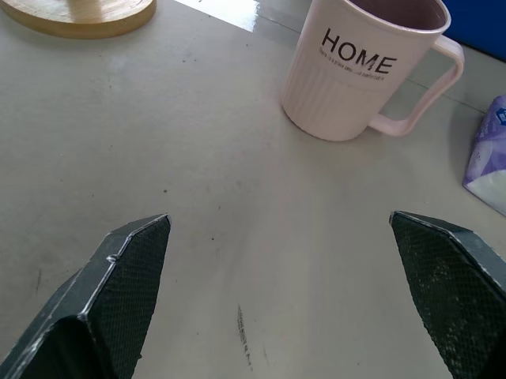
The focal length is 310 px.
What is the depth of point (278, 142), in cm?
21.7
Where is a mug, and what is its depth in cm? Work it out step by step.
Position in the image: (359, 66)
Edges: (289, 70), (462, 70)
Span in pixels = 462 - 289 = 173 px
True span ≈ 10.5 cm
Distance = focal length × true span / span in pixels = 310 × 10.5 / 173 = 18.8 cm
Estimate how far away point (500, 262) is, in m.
0.065
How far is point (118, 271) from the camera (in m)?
0.068
